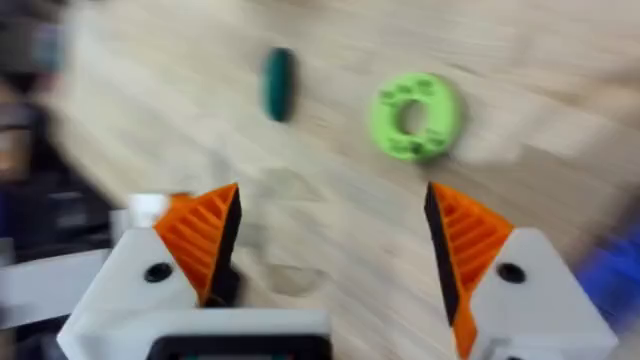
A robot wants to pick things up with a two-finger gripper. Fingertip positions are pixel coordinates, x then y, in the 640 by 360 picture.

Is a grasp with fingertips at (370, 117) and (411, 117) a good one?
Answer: Yes

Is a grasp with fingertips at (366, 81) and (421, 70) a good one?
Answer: No

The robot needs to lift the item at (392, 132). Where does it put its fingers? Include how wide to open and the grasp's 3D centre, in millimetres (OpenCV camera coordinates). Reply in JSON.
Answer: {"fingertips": [[417, 115], [418, 63]], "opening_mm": 52, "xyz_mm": [95, -86, 374]}

